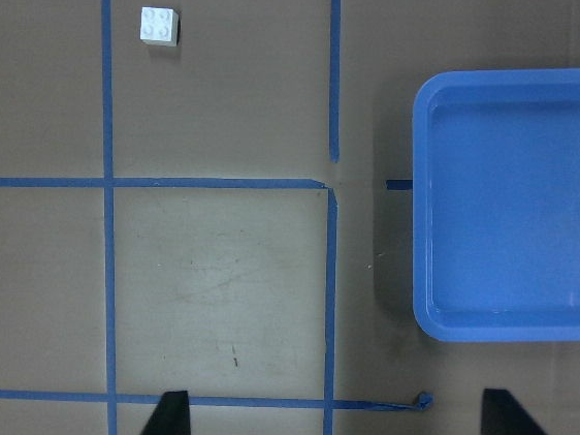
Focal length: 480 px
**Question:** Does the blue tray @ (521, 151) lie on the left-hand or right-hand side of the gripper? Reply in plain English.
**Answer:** In the photo, the blue tray @ (521, 151) is found to the right of the gripper.

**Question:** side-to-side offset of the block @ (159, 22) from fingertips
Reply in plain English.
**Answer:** The TCP must translate sideways to align with the block @ (159, 22), by 157 millimeters to the left.

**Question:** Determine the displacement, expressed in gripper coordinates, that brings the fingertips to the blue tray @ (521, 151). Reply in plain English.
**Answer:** Using the gripper's own axes, the move from the fingertips to the blue tray @ (521, 151) is 212 millimeters to the right, 93 millimeters up and 347 millimeters forward.

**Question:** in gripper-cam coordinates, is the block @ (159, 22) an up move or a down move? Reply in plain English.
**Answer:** To line up on the block @ (159, 22), the camera view shows the gripper should go up.

